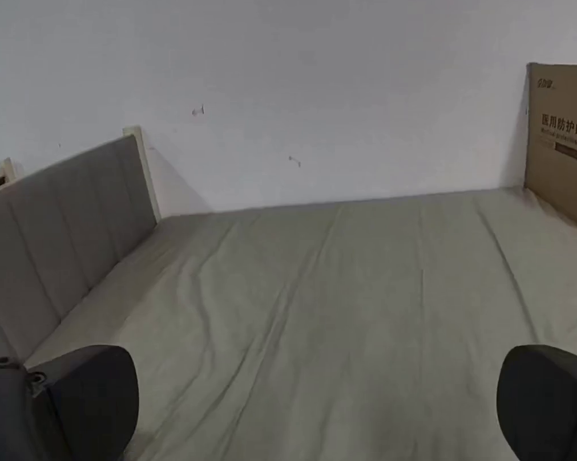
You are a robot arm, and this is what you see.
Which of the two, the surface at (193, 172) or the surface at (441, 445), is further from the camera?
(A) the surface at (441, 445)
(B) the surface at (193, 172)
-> (B)
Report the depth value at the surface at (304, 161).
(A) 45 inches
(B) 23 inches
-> (A)
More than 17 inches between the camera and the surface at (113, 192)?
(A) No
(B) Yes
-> (B)
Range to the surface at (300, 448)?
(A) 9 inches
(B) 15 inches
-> (B)
